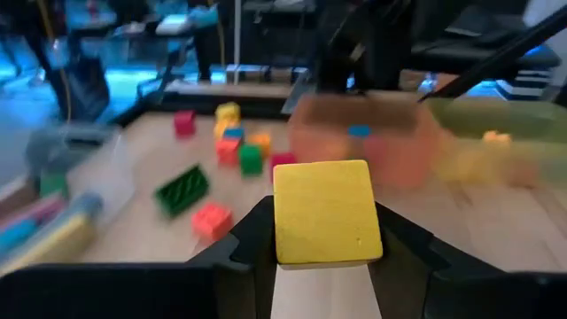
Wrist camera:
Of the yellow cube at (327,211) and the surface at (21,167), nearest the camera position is the yellow cube at (327,211).
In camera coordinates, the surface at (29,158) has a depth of 38 cm.
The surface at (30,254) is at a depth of 25 cm.
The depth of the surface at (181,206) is 34 cm.
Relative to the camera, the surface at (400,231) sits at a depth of 8 cm.
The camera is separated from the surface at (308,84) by 61 cm.
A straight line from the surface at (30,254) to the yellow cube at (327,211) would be 30 cm long.
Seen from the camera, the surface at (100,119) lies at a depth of 258 cm.
